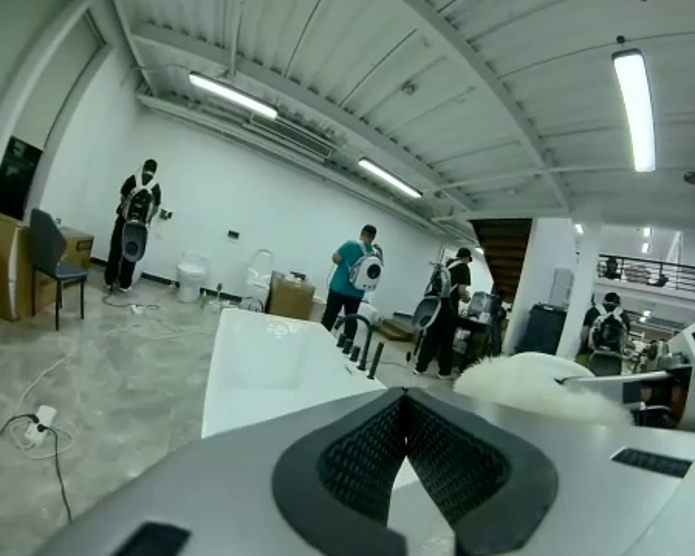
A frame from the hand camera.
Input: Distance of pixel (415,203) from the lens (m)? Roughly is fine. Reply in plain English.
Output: Pixel (415,203) appears at a camera distance of 4.6 m.
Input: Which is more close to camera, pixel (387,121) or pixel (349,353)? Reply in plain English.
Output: Depth-wise, of pixel (387,121) and pixel (349,353), the nearer is pixel (349,353).
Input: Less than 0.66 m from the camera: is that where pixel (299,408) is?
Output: No
